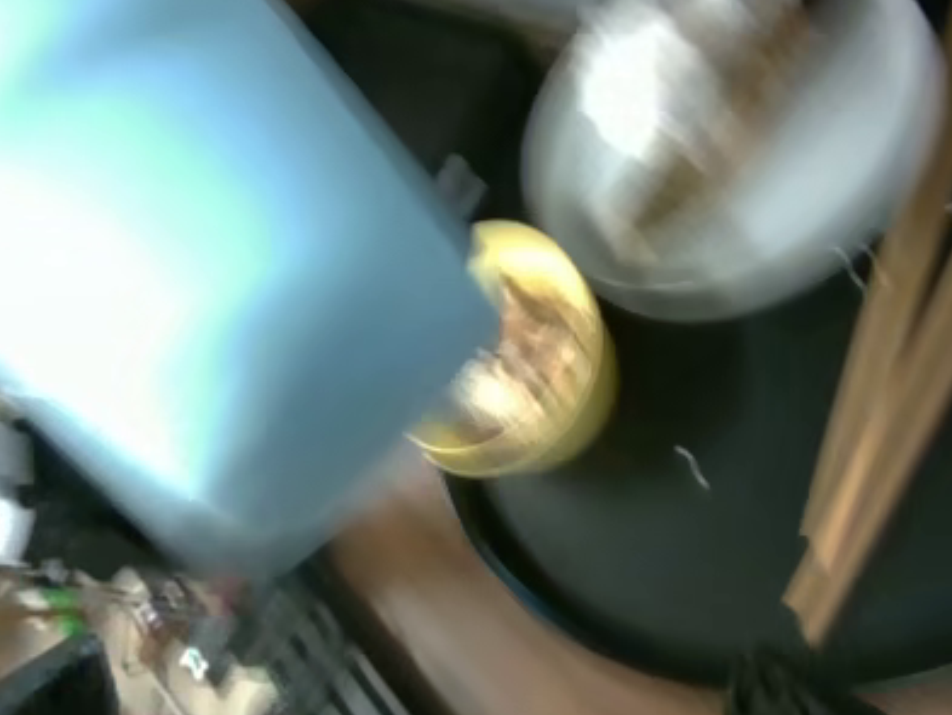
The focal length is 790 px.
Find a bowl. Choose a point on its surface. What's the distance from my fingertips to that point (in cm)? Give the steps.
Where the fingertips would meet: at (412, 679), depth: about 9.5 cm
Bowl: at (531, 355), depth: about 40.8 cm
Forward = object depth - fingertip depth = 40.8 - 9.5 = 31.3 cm
Right of the fingertips: about 6.1 cm
Down from the fingertips: about -5.3 cm
Total distance = sqrt(forward^2 + right^2 + down^2) = sqrt(31.3^2 + 6.1^2 + (-5.3)^2) = 32.3 cm
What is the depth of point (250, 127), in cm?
12.2
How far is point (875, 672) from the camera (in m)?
0.292
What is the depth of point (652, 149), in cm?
40.5
